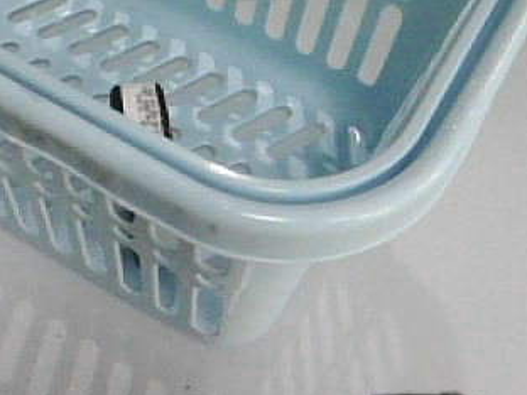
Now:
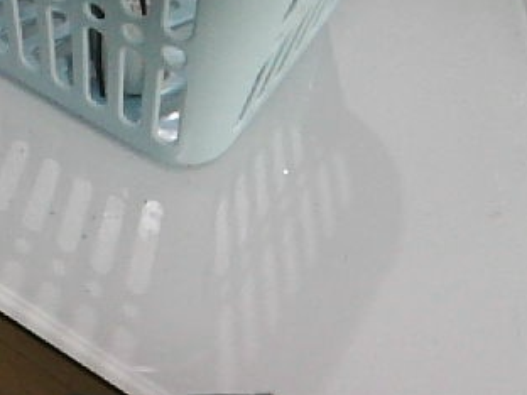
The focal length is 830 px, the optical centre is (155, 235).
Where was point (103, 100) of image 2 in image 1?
[139, 289]
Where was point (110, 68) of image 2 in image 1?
[144, 271]
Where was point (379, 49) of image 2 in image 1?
hidden
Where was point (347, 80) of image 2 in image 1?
hidden
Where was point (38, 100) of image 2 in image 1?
[73, 272]
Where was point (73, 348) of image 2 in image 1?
out of view
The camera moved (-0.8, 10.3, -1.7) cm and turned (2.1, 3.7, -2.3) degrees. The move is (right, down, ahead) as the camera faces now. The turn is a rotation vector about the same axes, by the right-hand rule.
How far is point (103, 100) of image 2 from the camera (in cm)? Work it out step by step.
In image 1: (139, 289)
Lens distortion: small
Without the rotation = (139, 289) rotated by (-2.1, -3.7, 2.3) degrees = (82, 318)
Disparity in y = 318 − 100 = 218 px
Pixels from centre = 318 − 235 = 83 px
Depth = (focal length × move down − pixels from centre × move ahead) / disparity = (830 × 10.3 − 83 × (-1.7)) / 218 = (8549 − (-141.1)) / 218 = 8690.1 / 218 = 39.9 cm
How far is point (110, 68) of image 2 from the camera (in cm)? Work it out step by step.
In image 1: (144, 271)
Lens distortion: small
Without the rotation = (144, 271) rotated by (-2.1, -3.7, 2.3) degrees = (88, 300)
Disparity in y = 300 − 68 = 232 px
Pixels from centre = 300 − 235 = 65 px
Depth = (focal length × move down − pixels from centre × move ahead) / disparity = (830 × 10.3 − 65 × (-1.7)) / 232 = (8549 − (-110.5)) / 232 = 8659.5 / 232 = 37.3 cm
